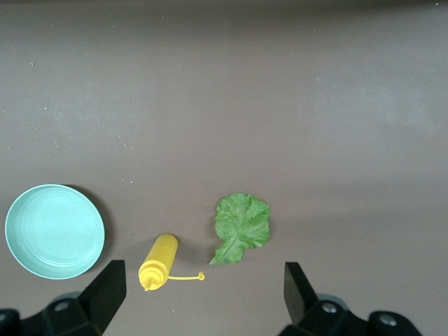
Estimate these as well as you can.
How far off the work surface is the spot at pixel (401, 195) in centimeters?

0.0 cm

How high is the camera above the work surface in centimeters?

55.4 cm

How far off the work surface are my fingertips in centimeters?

39.7 cm

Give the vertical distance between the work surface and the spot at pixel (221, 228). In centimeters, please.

1.9 cm

